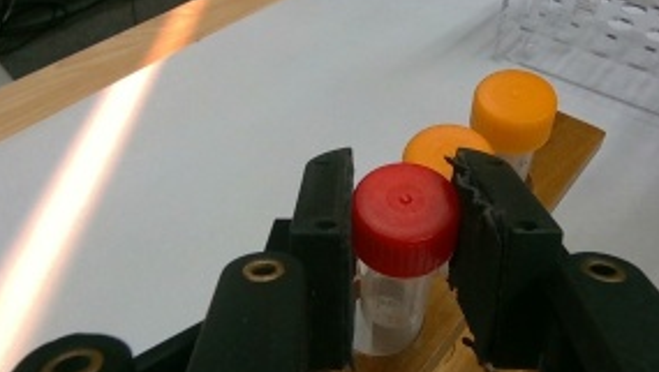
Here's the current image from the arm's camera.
[request] Tell me if the red-capped tube at column 403, row 218 is farther away than the point at column 602, row 26.
[reply] no
[request] Tell me if the point at column 331, row 345 is farther away than the point at column 202, row 283.
[reply] no
[request] Tell me if the point at column 484, row 236 is farther away than the point at column 354, row 116.
[reply] no
